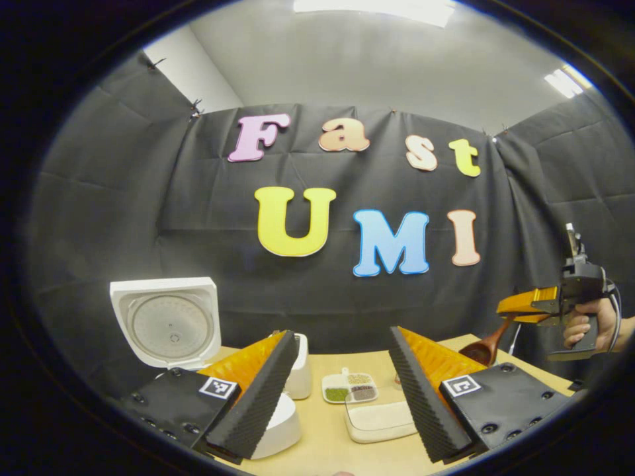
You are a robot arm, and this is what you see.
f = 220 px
point-to-point distance point (504, 190)–the white chopstick holder at (299, 371) (cm) = 132.1
3D dist point (206, 334) to point (387, 254) (cm) = 78.2
farther from lens, point (206, 334) or point (256, 244) = point (256, 244)
shallower of point (387, 254) and point (194, 319) = point (194, 319)
straight-line distance point (256, 244) to point (425, 307) (cm) = 85.3
